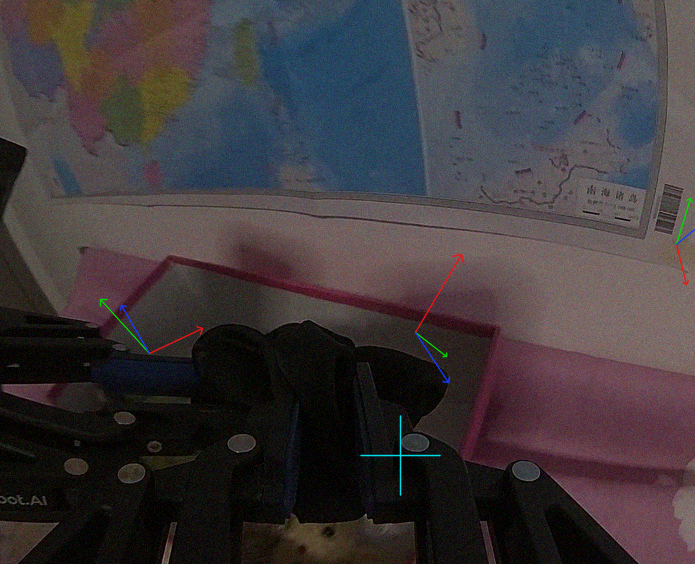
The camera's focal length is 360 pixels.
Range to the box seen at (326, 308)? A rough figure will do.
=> 239 mm
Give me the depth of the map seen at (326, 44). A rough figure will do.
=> 170 mm
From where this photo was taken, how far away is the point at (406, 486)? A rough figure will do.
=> 69 mm
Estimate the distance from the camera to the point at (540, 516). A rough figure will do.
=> 52 mm
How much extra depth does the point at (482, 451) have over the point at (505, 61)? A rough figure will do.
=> 84 mm
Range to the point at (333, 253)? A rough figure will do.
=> 275 mm
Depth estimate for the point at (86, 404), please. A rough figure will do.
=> 225 mm
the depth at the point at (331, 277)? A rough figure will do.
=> 293 mm
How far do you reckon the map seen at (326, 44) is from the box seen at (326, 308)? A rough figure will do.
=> 165 mm
